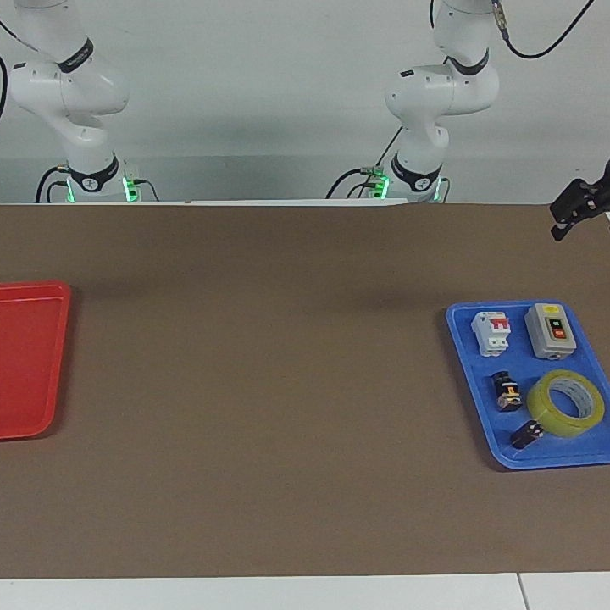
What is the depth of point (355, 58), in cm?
162.0
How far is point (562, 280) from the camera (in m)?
1.129
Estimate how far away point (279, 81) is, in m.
1.673
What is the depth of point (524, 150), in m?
1.925
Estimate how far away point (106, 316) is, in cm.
105.2
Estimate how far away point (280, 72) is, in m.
1.636
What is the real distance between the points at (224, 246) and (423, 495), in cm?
64.4
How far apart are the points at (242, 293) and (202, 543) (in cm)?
49.0
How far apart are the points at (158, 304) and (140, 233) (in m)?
0.210
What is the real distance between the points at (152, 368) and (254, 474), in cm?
28.0
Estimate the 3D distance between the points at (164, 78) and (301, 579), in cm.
146.3
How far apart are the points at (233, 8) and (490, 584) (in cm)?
150.3
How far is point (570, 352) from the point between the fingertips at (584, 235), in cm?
31.8
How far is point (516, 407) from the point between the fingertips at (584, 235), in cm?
33.5
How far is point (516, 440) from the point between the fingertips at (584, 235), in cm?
36.8
